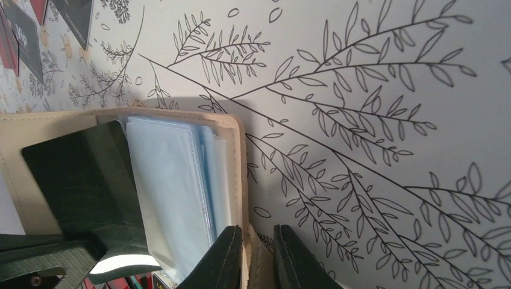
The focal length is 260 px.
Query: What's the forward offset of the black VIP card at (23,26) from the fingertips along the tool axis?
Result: 173 mm from the fingertips.
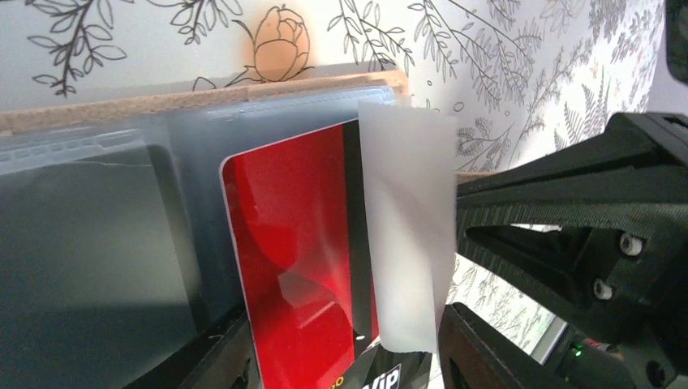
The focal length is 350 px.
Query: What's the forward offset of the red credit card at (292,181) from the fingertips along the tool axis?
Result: 17 mm from the fingertips.
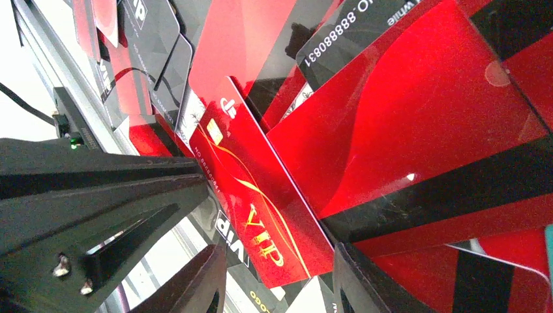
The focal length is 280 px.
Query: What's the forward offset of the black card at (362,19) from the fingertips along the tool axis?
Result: 9 mm from the fingertips.
